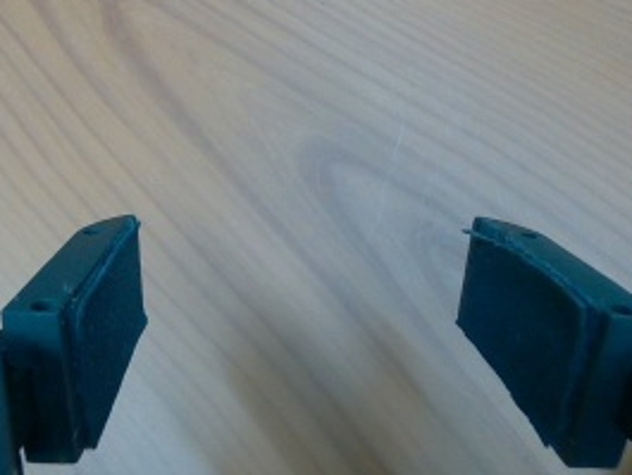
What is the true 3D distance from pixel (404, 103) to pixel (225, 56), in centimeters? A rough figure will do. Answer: 6 centimeters
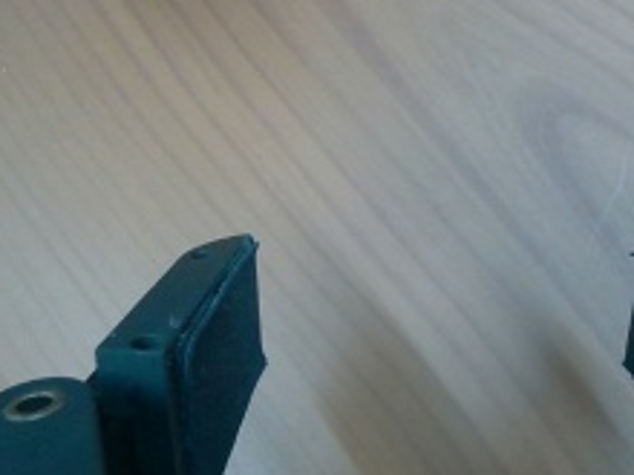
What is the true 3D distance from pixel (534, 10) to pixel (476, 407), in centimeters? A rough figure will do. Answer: 9 centimeters
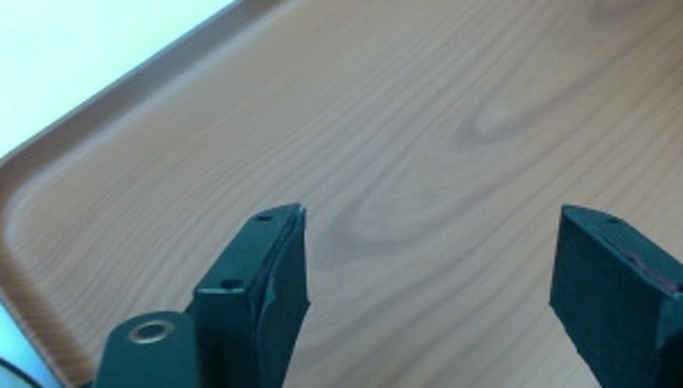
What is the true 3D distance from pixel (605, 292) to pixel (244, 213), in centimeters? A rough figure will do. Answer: 14 centimeters
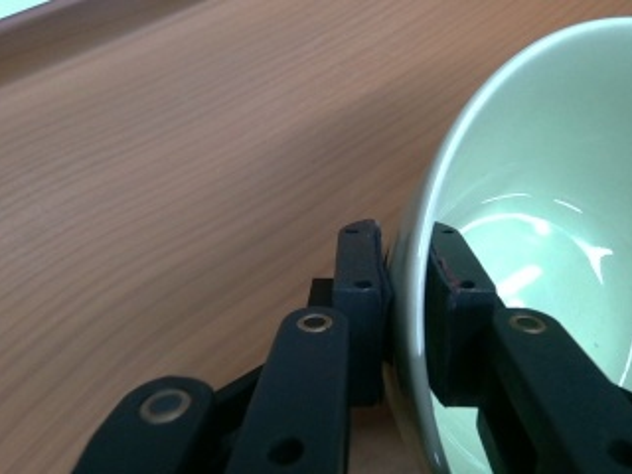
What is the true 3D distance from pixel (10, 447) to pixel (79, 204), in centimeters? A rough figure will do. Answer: 6 centimeters
